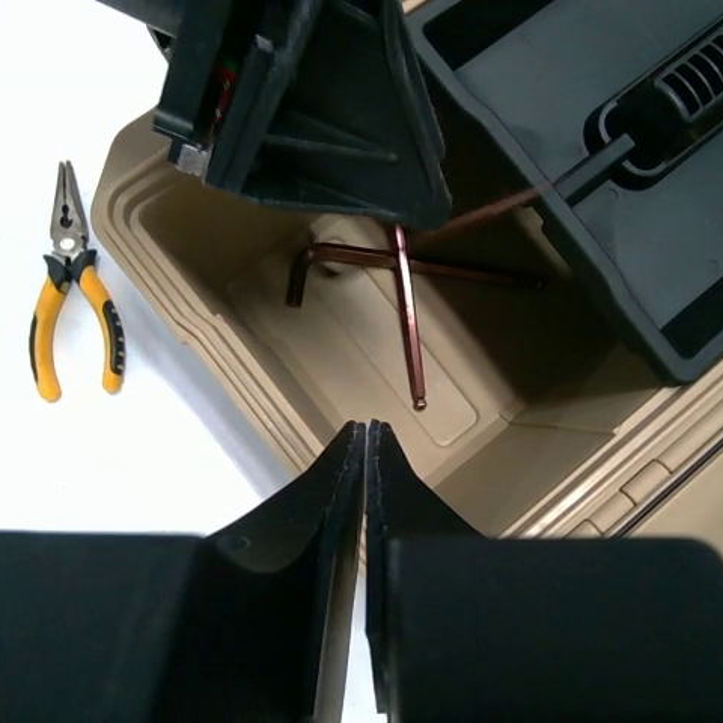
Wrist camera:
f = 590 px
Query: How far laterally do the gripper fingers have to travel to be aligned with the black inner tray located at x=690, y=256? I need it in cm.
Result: right: 16.2
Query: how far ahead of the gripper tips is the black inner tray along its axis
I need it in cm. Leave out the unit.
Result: 16.0
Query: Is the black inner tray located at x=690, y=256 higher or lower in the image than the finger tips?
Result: higher
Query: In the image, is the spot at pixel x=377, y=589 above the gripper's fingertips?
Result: no
